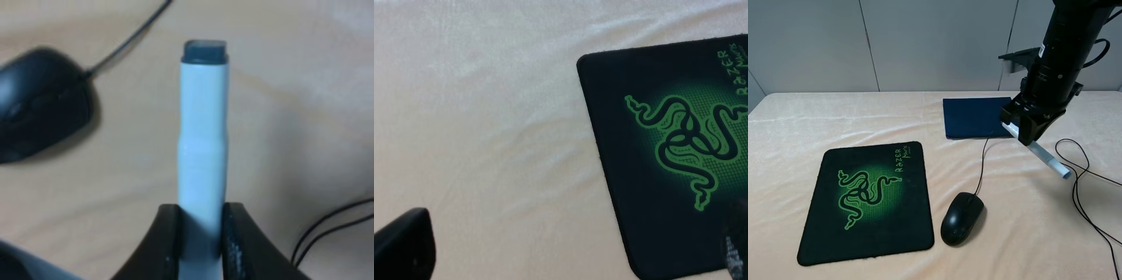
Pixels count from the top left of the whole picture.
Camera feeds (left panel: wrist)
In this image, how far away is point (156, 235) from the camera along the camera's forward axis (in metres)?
0.091

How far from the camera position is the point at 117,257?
30.2cm

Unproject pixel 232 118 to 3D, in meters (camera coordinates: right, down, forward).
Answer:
(0.031, -0.015, 0.248)

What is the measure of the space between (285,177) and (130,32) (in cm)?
15.0

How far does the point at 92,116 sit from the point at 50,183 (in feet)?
0.226

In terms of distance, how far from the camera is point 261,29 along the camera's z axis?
0.732ft

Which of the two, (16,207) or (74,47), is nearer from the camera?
(74,47)

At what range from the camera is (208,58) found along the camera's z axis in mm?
95

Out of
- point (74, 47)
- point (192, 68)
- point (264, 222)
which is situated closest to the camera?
point (192, 68)

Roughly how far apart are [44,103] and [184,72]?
0.174m

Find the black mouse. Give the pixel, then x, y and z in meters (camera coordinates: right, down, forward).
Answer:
[39, 111], at (-0.101, -0.020, 0.244)

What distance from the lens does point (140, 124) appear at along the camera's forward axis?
0.253 metres

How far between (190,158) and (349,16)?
0.170 meters

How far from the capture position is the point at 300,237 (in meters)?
0.286

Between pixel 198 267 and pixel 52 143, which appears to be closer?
pixel 198 267

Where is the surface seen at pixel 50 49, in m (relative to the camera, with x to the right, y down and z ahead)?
(-0.091, -0.060, 0.237)

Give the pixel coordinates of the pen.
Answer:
(202, 134)

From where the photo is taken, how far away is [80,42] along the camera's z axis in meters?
0.233

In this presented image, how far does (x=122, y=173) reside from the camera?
0.886 feet
